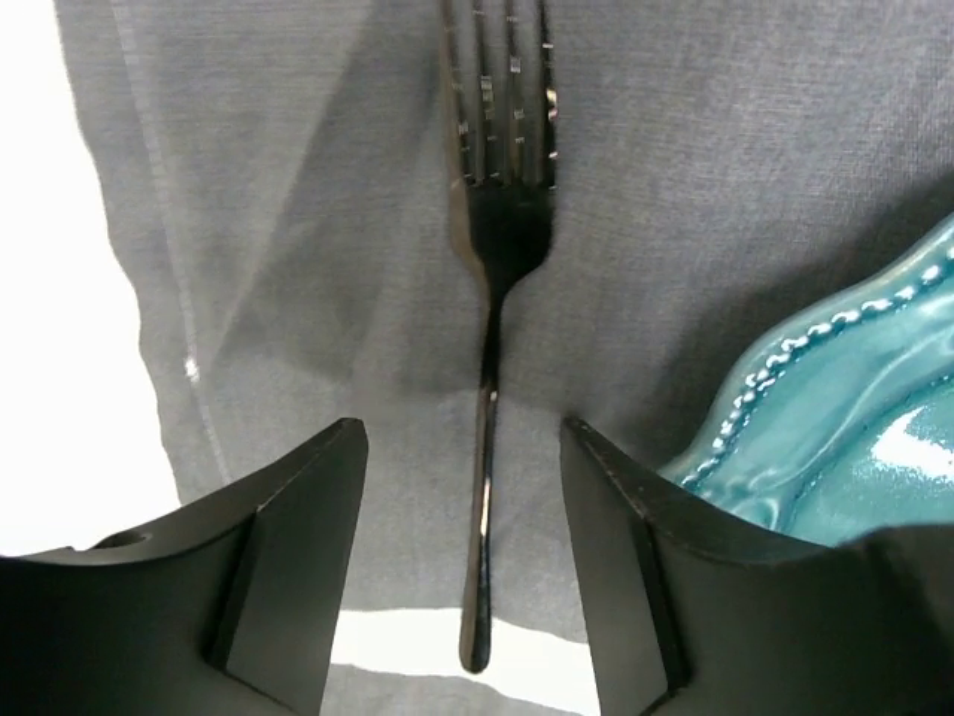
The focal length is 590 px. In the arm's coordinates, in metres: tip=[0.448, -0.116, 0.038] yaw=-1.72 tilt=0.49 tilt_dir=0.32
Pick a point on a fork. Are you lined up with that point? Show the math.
Fork: pixel (501, 172)
Going straight down, the gripper lands at: (465, 416)
Error right in the picture: about 0.011 m
Error up in the picture: about 0.063 m
Picture right, in the arm's axes = (cos(yaw), sin(yaw)) = (cos(-1.72), sin(-1.72)) = (-0.149, -0.989)
Picture up, in the arm's axes = (-sin(yaw), cos(yaw)) = (0.989, -0.149)
Move = error right * picture right + error up * picture up = 0.011 * (-0.149, -0.989) + 0.063 * (0.989, -0.149) = (0.061, -0.020) m
Target = tip + move = (0.448, -0.116) + (0.061, -0.020) = (0.509, -0.136) m
Length of the move = sqrt(0.061^2 + (-0.020)^2) = 0.064 m
Lined up (within 0.02 m)? 0.064 >= 0.02, so no
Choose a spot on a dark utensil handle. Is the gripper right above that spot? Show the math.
Dark utensil handle: pixel (474, 622)
Going straight down, the gripper lands at: (465, 416)
Error right in the picture: about 0.000 m
Error up in the picture: about -0.083 m
Picture right, in the arm's axes = (cos(yaw), sin(yaw)) = (cos(-1.72), sin(-1.72)) = (-0.149, -0.989)
Picture up, in the arm's axes = (-sin(yaw), cos(yaw)) = (0.989, -0.149)
Move = error right * picture right + error up * picture up = 0.000 * (-0.149, -0.989) + (-0.083) * (0.989, -0.149) = (-0.082, 0.012) m
Target = tip + move = (0.448, -0.116) + (-0.082, 0.012) = (0.366, -0.104) m
Length of the move = sqrt((-0.082)^2 + 0.012^2) = 0.083 m
Lined up (within 0.02 m)? 0.083 >= 0.02, so no
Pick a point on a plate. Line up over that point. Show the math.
Plate: pixel (823, 443)
Going straight down, the gripper lands at: (465, 416)
Error right in the picture: about 0.084 m
Error up in the picture: about 0.010 m (measured in the arm's xy plane; from this camera angle, the point appears below the landing spot)
Picture right, in the arm's axes = (cos(yaw), sin(yaw)) = (cos(-1.72), sin(-1.72)) = (-0.149, -0.989)
Picture up, in the arm's axes = (-sin(yaw), cos(yaw)) = (0.989, -0.149)
Move = error right * picture right + error up * picture up = 0.084 * (-0.149, -0.989) + 0.010 * (0.989, -0.149) = (-0.003, -0.085) m
Target = tip + move = (0.448, -0.116) + (-0.003, -0.085) = (0.445, -0.201) m
Length of the move = sqrt((-0.003)^2 + (-0.085)^2) = 0.085 m
Lined up to begin with (within 0.02 m)? 0.085 >= 0.02, so no
